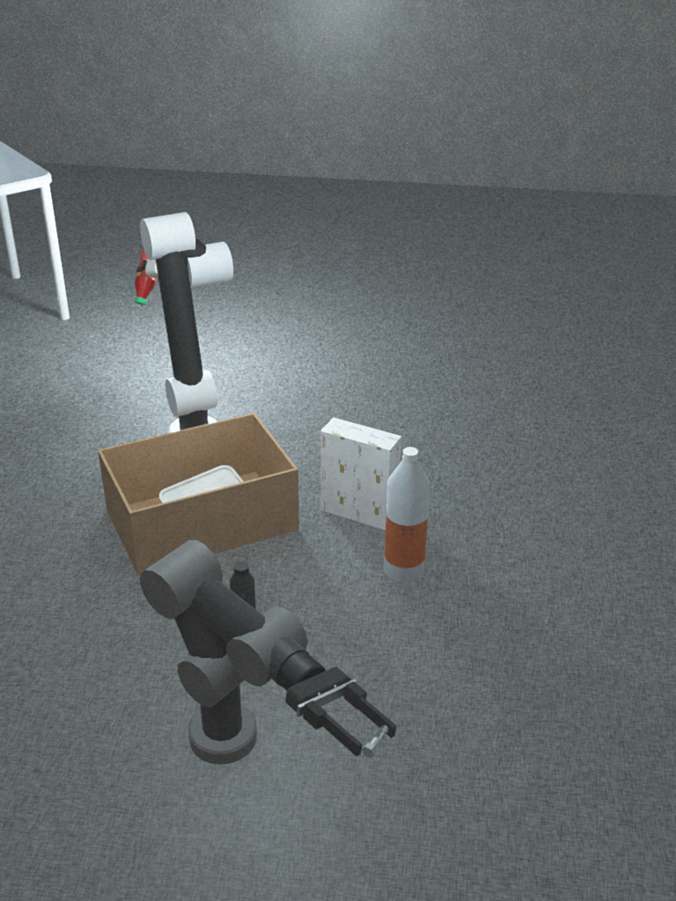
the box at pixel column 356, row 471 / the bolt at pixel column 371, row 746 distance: 0.9 m
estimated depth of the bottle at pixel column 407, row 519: 2.1 m
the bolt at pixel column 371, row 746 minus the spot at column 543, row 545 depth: -0.8 m
